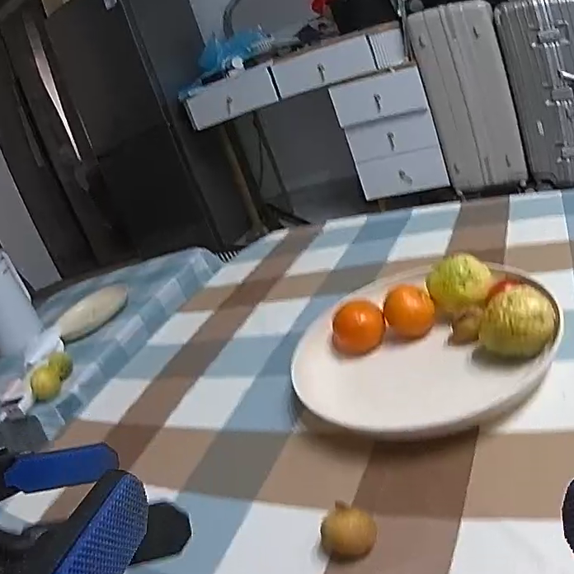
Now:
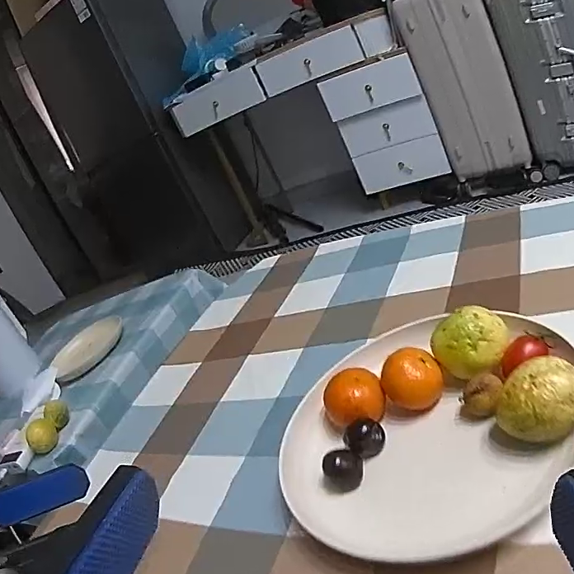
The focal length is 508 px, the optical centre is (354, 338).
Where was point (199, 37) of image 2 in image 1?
[218, 35]
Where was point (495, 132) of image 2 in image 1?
[494, 149]
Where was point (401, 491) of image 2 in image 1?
[395, 394]
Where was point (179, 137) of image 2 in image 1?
[190, 129]
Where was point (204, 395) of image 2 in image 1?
[216, 334]
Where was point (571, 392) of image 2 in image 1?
[542, 312]
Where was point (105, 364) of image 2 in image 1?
[109, 326]
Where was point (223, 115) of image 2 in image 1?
[236, 112]
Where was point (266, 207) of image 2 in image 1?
[268, 206]
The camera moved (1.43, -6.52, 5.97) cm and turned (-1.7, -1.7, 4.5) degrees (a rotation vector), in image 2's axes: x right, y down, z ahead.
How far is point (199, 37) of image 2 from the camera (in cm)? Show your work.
In image 1: (218, 35)
Lens distortion: too large to triangulate
Depth by eye ≈ 209.8 cm
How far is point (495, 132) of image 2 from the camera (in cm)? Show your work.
In image 1: (494, 149)
Lens distortion: too large to triangulate
Depth by eye ≈ 165.6 cm
